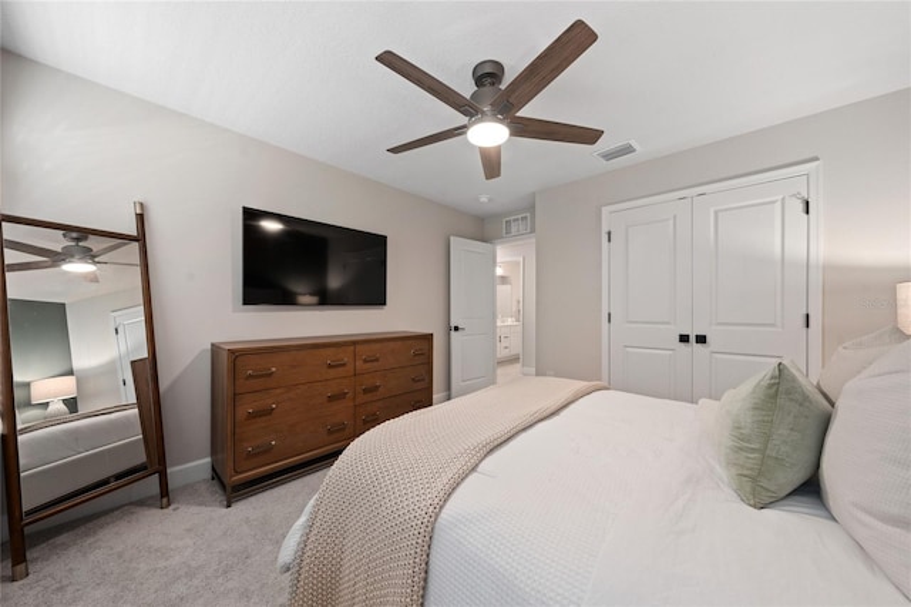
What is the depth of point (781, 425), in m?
0.91
